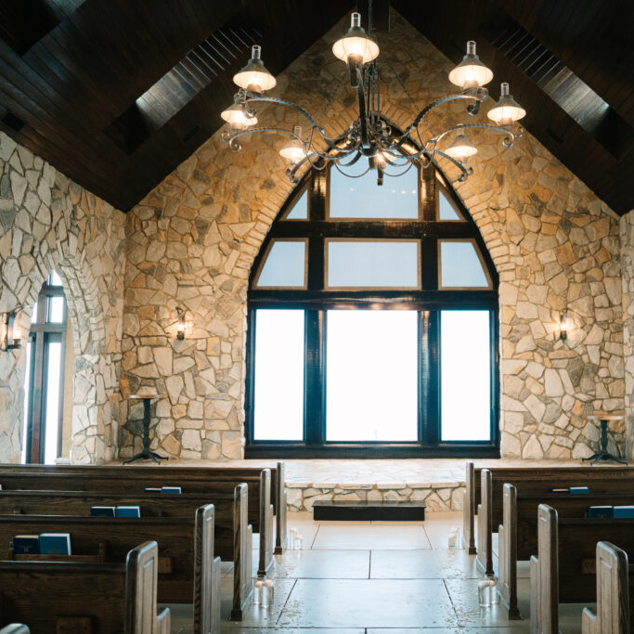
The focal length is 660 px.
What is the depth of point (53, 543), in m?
2.81
